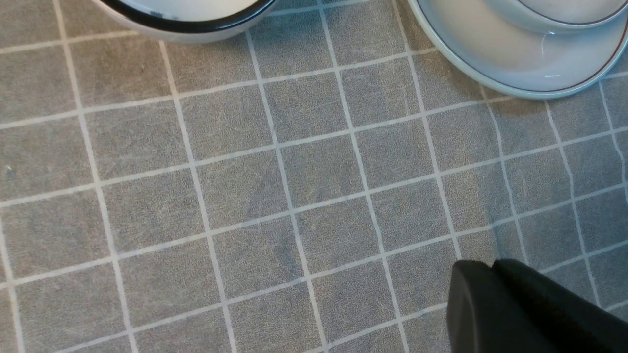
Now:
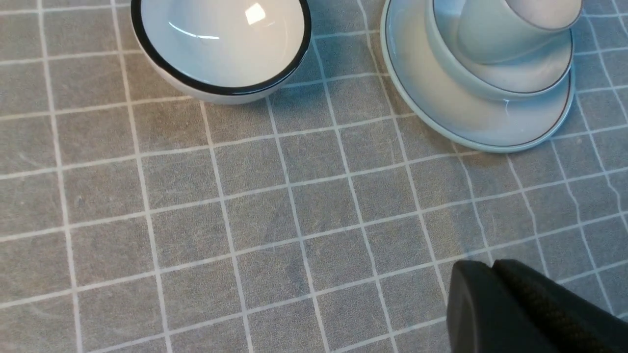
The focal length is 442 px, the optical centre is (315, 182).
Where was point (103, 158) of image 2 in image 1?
[35, 115]
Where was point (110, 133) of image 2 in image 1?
[41, 82]
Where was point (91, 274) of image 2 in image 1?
[31, 264]
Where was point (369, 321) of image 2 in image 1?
[373, 306]
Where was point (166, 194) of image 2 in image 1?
[119, 161]
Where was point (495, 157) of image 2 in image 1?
[531, 103]
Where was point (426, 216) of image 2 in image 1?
[445, 179]
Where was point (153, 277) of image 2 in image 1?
[109, 265]
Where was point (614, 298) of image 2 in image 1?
out of view
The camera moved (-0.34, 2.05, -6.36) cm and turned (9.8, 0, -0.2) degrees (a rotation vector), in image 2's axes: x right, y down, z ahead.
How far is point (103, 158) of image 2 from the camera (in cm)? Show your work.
In image 1: (35, 115)
Lens distortion: small
Without the rotation = (35, 115) rotated by (-9.8, 0, 0.2) degrees = (38, 190)
Shift in x = 38 - 103 = -65 px
Pixels from centre = 38 - 315 = -277 px
Depth = (focal length · move right - pixels from centre · move ahead) / shift = (442 · (-0.34) - (-277) · (-6.36)) / (-65) = (-150.28 - 1761.72) / (-65) = -1912 / (-65) = 29.4 cm
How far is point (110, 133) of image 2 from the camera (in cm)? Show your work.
In image 1: (41, 82)
Lens distortion: small
Without the rotation = (41, 82) rotated by (-9.8, 0, 0.2) degrees = (48, 158)
Shift in x = 48 - 110 = -62 px
Pixels from centre = 48 - 315 = -267 px
Depth = (focal length · move right - pixels from centre · move ahead) / shift = (442 · (-0.34) - (-267) · (-6.36)) / (-62) = (-150.28 - 1698.12) / (-62) = -1848.4 / (-62) = 29.8 cm
